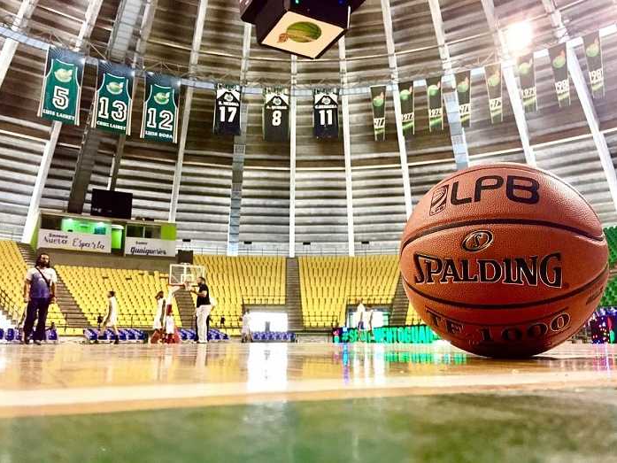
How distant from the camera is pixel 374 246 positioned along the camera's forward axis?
93.1 ft

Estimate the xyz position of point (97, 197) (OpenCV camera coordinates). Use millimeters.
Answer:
(-9512, -1519, 24289)

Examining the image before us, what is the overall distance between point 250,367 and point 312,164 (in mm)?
24771

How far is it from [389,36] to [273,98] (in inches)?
228

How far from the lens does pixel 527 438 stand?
745 millimetres

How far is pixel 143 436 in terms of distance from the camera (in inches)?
27.8

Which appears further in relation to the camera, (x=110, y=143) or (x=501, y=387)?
(x=110, y=143)

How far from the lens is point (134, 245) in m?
25.4

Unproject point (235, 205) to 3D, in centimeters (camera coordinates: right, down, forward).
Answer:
(-363, -128, 2692)

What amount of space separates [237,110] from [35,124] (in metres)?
9.42

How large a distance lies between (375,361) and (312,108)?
929 inches

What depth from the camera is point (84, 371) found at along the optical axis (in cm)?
202

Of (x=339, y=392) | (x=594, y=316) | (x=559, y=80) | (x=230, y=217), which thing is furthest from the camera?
(x=230, y=217)

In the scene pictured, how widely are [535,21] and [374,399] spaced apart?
2343 centimetres

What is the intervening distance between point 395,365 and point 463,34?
22496mm

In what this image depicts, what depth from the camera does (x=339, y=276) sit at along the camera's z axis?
89.8 ft

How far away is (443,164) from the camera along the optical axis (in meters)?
25.7

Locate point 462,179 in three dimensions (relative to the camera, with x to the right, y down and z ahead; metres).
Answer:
(0.97, -0.33, 3.39)

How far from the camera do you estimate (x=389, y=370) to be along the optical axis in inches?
85.7

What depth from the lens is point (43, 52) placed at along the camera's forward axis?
21851 millimetres

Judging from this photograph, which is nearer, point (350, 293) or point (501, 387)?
point (501, 387)

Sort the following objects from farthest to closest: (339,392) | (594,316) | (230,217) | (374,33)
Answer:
(230,217) → (374,33) → (594,316) → (339,392)

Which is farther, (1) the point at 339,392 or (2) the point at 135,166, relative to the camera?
(2) the point at 135,166
